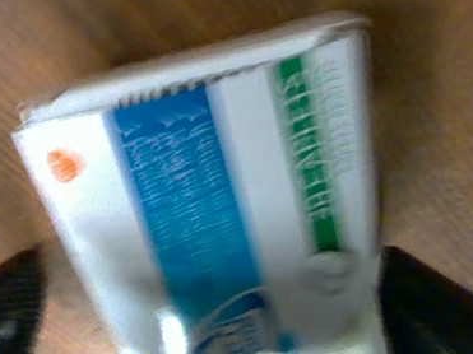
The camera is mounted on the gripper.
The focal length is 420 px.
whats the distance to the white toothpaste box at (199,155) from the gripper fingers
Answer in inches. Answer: From the end effector fingertips to the white toothpaste box at (199,155) it is 1.9 in.
